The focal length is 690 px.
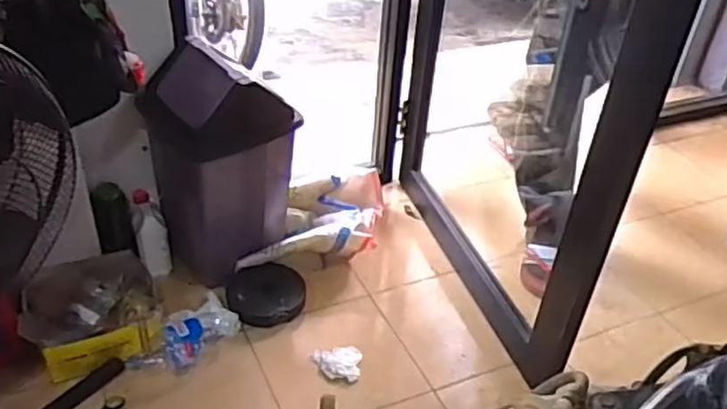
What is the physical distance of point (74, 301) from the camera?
1.453m

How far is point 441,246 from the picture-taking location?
5.845ft

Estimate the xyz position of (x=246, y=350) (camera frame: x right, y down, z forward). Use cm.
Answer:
(-25.6, 31.8, 147.8)

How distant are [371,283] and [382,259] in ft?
0.281

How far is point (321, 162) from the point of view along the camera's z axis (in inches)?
82.35

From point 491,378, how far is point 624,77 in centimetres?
70.8

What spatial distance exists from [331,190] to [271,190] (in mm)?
314

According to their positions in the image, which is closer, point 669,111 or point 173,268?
point 173,268

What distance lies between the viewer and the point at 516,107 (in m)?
2.245

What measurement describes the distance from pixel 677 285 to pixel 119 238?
1363mm

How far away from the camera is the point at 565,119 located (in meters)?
2.074

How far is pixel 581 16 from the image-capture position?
6.779 ft

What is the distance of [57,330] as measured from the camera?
56.17 inches

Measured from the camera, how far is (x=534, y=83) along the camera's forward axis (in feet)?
8.748

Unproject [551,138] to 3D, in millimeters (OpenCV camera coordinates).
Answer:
(564, -196, 2090)

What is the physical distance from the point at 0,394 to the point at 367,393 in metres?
0.753

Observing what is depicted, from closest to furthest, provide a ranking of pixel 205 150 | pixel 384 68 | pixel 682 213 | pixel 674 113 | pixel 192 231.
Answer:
pixel 205 150, pixel 192 231, pixel 384 68, pixel 682 213, pixel 674 113

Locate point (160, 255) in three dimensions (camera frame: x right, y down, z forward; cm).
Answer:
(-48.9, 12.5, 164.0)

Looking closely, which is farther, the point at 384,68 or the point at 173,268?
the point at 384,68

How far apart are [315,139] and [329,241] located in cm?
73.2

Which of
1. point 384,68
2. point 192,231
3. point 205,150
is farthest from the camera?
point 384,68

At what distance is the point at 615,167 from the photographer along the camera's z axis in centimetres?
108.1

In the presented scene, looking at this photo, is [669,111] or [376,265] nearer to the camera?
[376,265]
